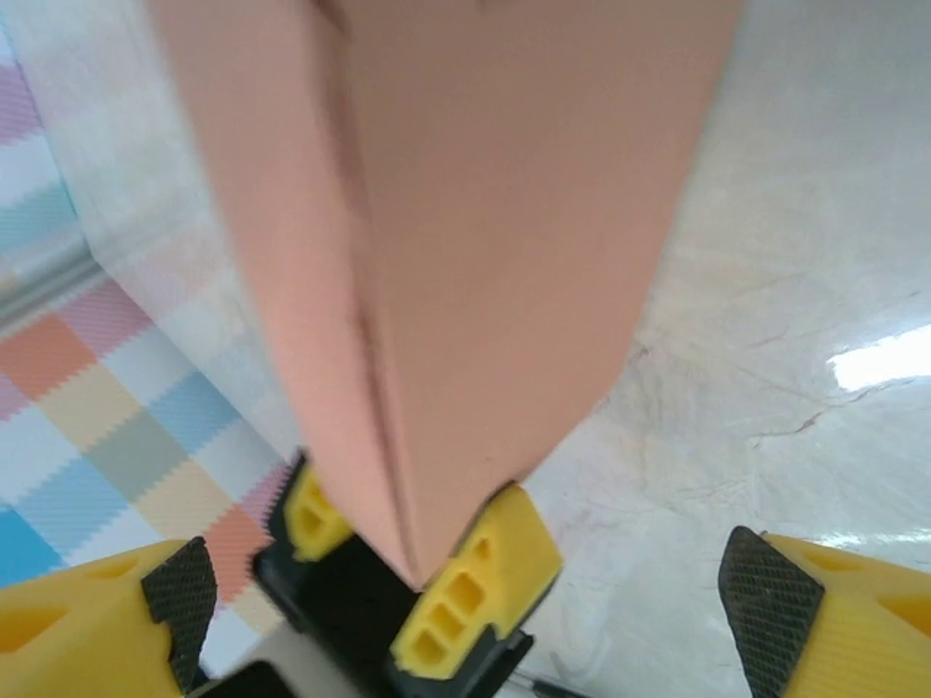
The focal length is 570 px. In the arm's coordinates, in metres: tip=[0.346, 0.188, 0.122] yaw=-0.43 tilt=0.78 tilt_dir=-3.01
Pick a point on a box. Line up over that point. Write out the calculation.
Box: pixel (480, 249)
Spot straight below the gripper: (739, 234)
Error right in the picture ≈ -0.017 m
Error up in the picture ≈ 0.040 m (measured parallel to the ground, though from here the point appears below the landing spot)
Picture right, in the arm's axes = (cos(yaw), sin(yaw)) = (cos(-0.43), sin(-0.43)) = (0.909, -0.417)
Picture up, in the arm's axes = (-sin(yaw), cos(yaw)) = (0.417, 0.909)
Move = error right * picture right + error up * picture up = -0.017 * (0.909, -0.417) + 0.040 * (0.417, 0.909) = (0.001, 0.043) m
Goal = tip + move = (0.346, 0.188) + (0.001, 0.043) = (0.347, 0.231) m
Distance to move = sqrt(0.001^2 + 0.043^2) = 0.043 m
Lined up before moving (within 0.02 m)? 0.043 >= 0.02, so no
